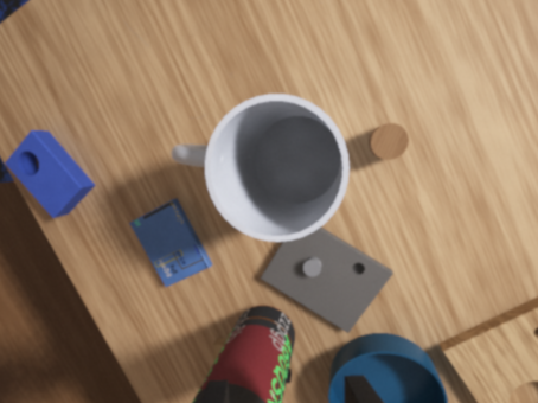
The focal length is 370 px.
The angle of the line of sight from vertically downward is 14 deg.
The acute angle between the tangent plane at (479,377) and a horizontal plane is 0 deg.
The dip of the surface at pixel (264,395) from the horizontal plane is 90 deg.
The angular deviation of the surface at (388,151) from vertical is 90 deg.
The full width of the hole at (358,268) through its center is 0.4 inches.
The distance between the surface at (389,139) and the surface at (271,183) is 3.6 inches.
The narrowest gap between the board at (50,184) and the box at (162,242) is 1.8 inches.
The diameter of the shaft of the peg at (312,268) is 0.6 inches.
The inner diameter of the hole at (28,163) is 0.8 inches.
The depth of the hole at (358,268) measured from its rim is 0.3 inches.
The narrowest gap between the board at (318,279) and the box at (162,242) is 1.7 inches.
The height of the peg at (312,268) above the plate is 0.3 inches.
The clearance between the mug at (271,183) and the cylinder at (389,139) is 0.7 inches.
